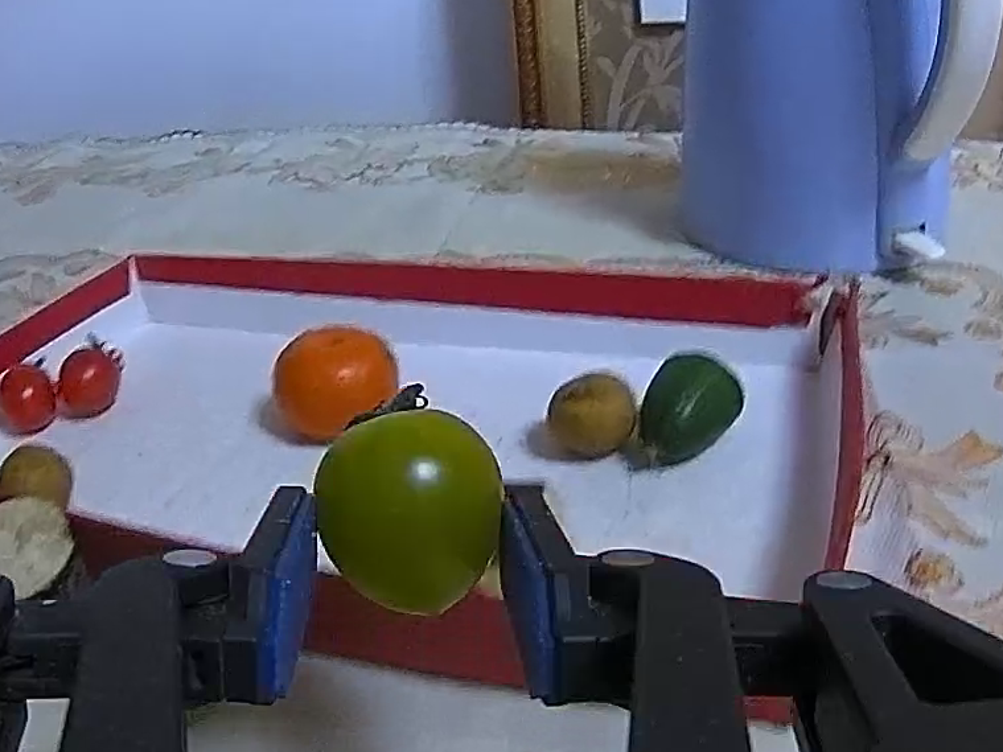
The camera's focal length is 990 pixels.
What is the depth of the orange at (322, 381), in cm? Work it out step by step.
True span: about 4.7 cm
Edges: (274, 415), (384, 339)
Span in the image = sqrt((384 - 274)^2 + (415 - 339)^2) = 134 px
Depth = focal length * true span / span in the image = 990 * 4.7 / 134 = 34.7 cm
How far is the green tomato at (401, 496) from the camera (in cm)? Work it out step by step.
True span: about 2.9 cm
Edges: (342, 437), (483, 578)
Span in the image = sqrt((483 - 342)^2 + (578 - 437)^2) = 199 px
Depth = focal length * true span / span in the image = 990 * 2.9 / 199 = 14.4 cm
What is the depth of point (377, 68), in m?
1.114
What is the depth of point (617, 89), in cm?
100.3
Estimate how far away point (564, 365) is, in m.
0.383
